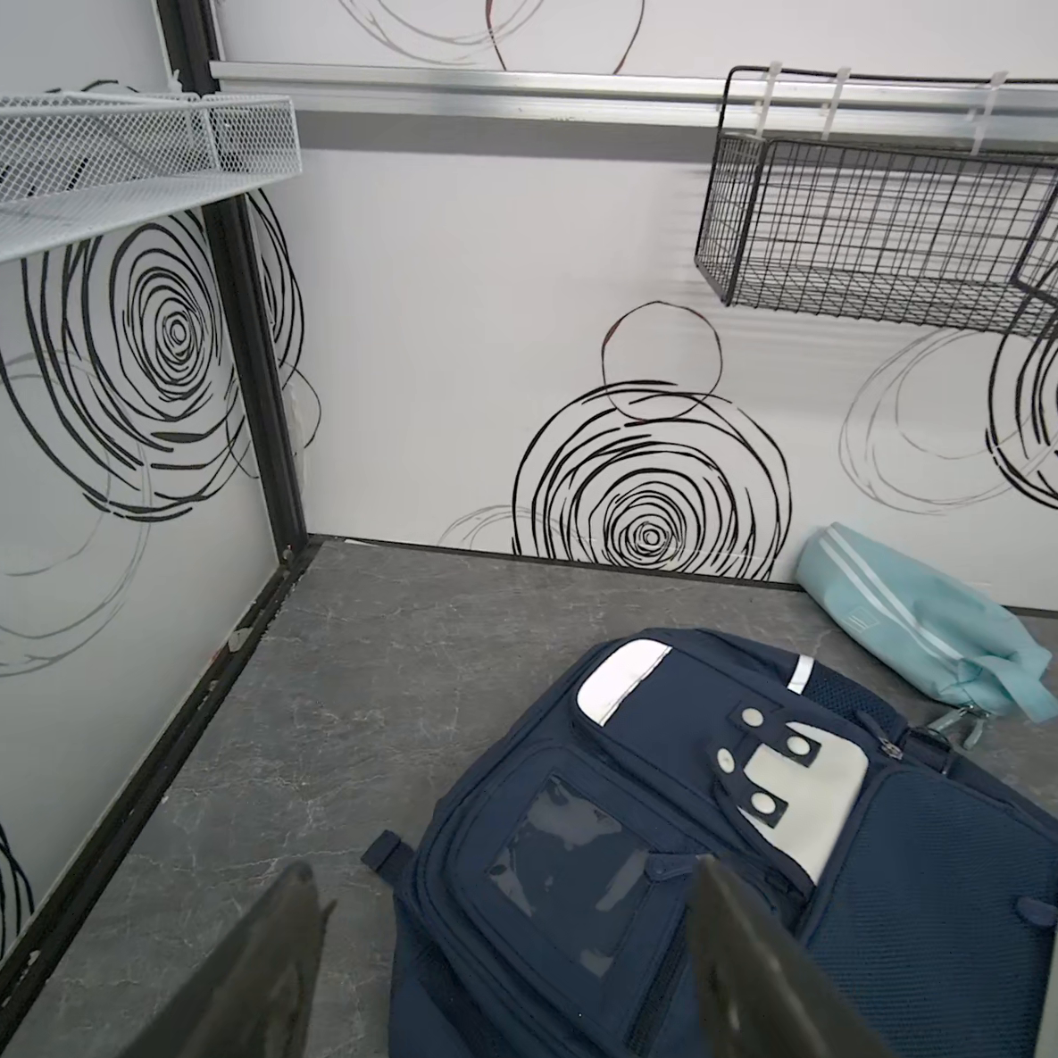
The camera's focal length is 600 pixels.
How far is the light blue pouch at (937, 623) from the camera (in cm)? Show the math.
Real size ≈ 10.3 cm
Edge pixels: (890, 667), (974, 590)
Size in the image = √((974 - 890)² + (667 - 590)²) = 114 px
Depth = focal length · real size / size in the image = 600 · 10.3 / 114 = 54.2 cm
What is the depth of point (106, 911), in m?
0.380
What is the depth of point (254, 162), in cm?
47.3
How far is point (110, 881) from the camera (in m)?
0.403
